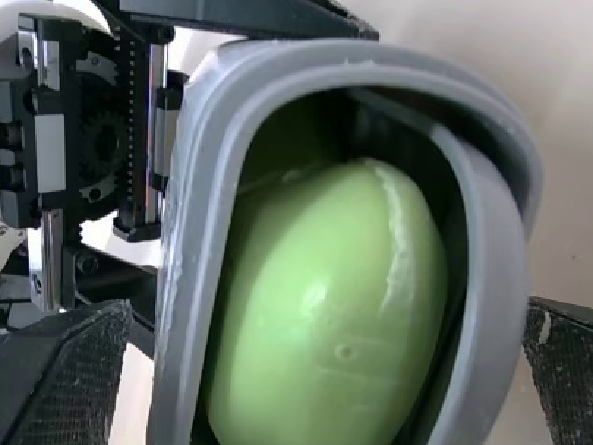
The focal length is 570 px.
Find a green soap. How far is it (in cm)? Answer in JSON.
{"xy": [325, 333], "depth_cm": 6.4}
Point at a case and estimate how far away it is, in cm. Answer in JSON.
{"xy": [186, 215], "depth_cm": 6.9}
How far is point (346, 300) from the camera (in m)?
0.063
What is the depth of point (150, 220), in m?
0.169
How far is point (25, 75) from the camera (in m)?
0.132
